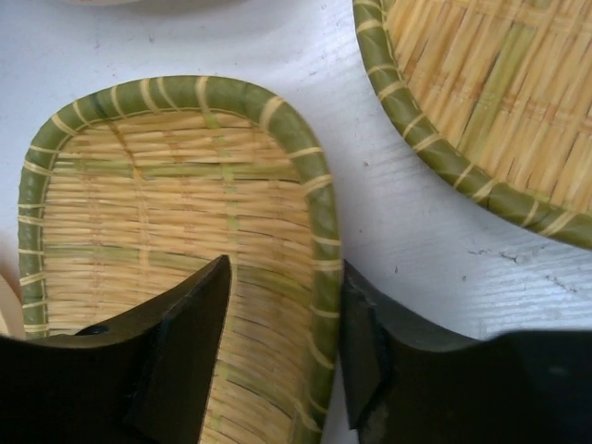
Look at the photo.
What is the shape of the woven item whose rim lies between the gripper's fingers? Squarish with rounded corners
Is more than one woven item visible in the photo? Yes, two woven items are visible.
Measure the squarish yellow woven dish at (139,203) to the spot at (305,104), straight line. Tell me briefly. ~88 millimetres
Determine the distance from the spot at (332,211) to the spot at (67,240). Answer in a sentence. I get 139 millimetres.
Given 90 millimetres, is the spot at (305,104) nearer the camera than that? Nope.
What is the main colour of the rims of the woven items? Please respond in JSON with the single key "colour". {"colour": "green"}
